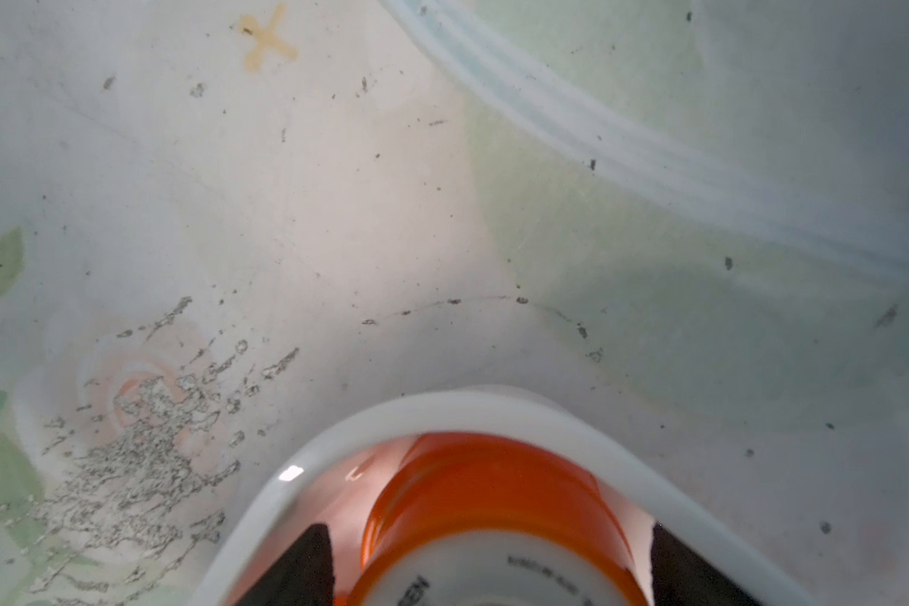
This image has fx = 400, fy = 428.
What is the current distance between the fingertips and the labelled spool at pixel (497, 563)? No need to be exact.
2 cm
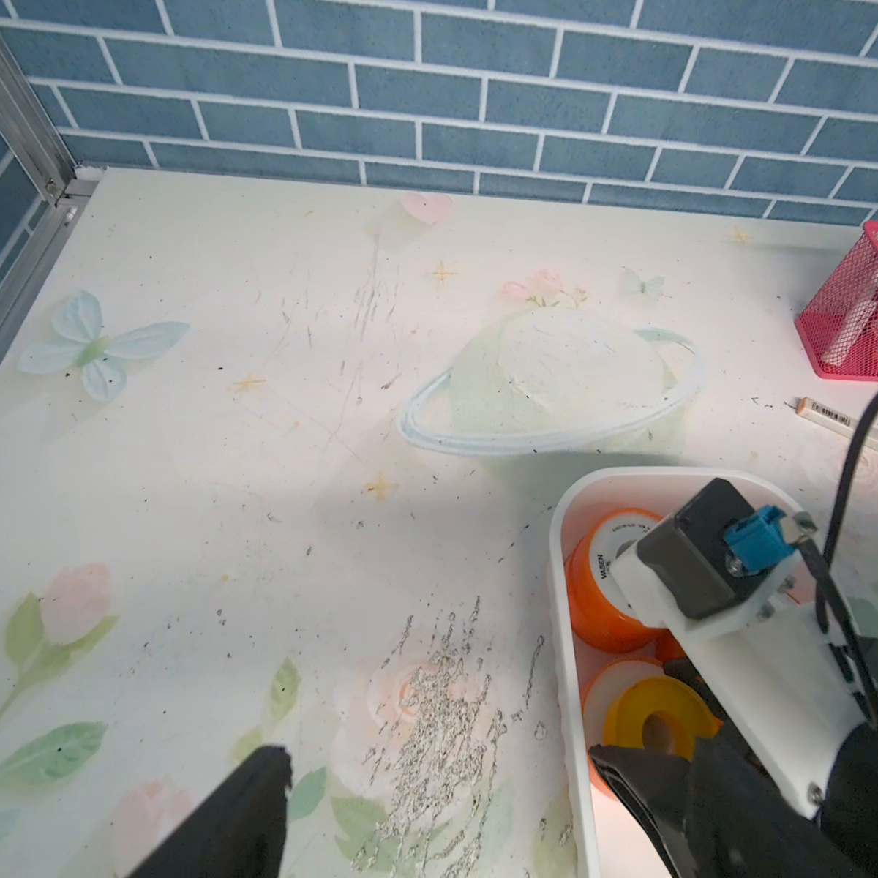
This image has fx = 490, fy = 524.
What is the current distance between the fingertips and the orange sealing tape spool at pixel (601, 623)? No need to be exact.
21 cm
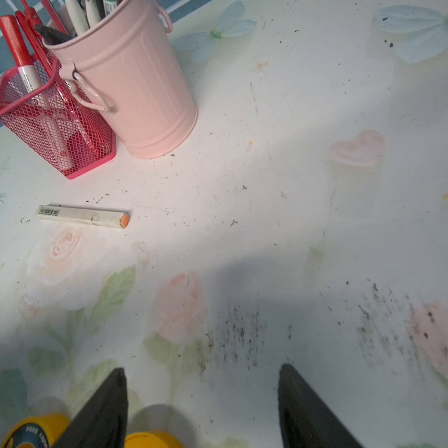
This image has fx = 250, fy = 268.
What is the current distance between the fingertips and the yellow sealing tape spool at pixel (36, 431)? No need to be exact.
15 cm
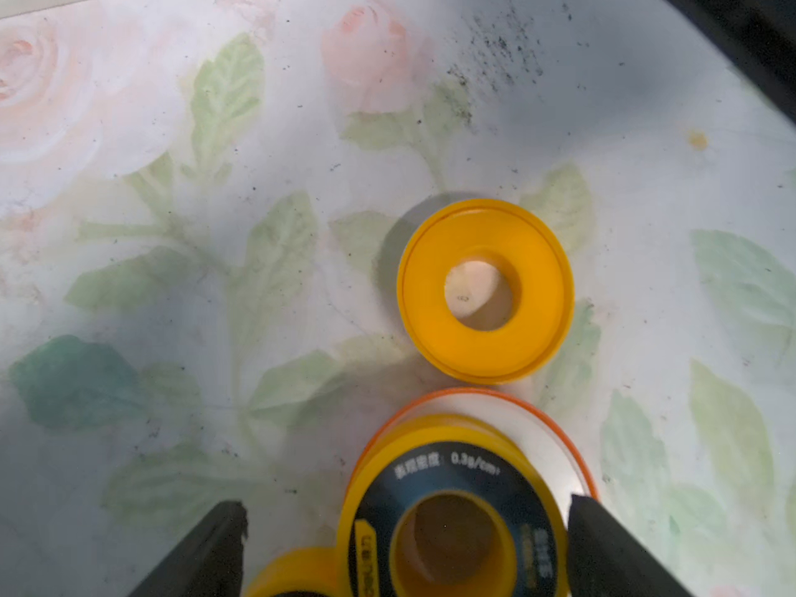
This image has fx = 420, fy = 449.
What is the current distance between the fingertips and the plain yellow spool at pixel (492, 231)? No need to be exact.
8 cm
